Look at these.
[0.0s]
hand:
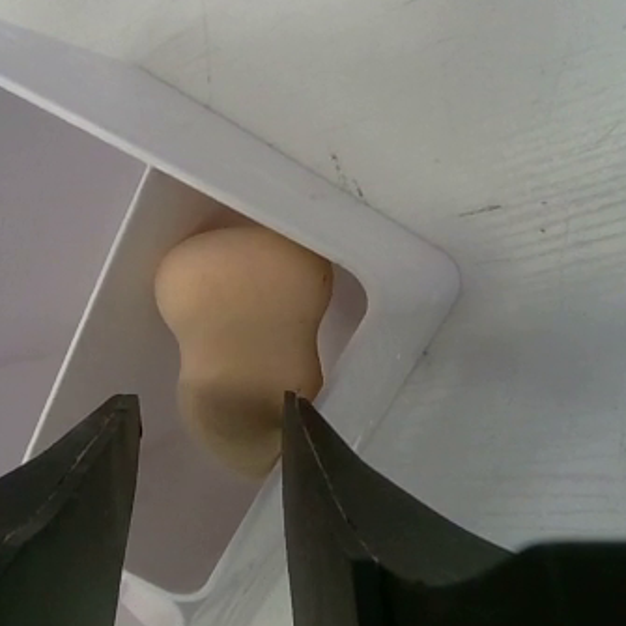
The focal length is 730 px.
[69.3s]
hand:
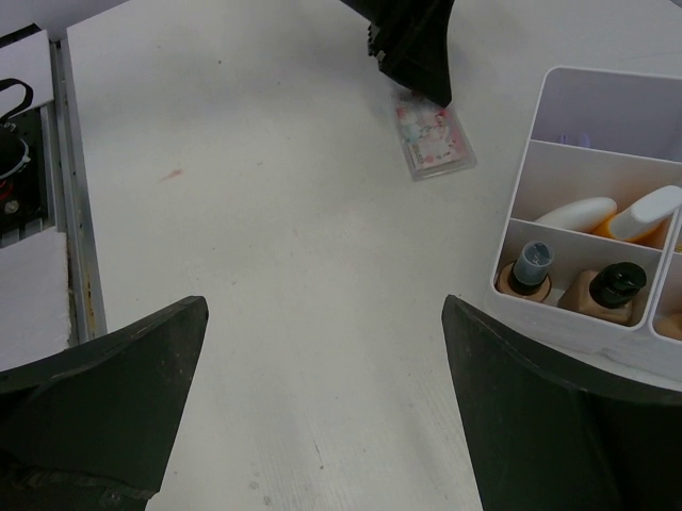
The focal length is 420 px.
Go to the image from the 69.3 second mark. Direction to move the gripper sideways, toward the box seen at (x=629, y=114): right.
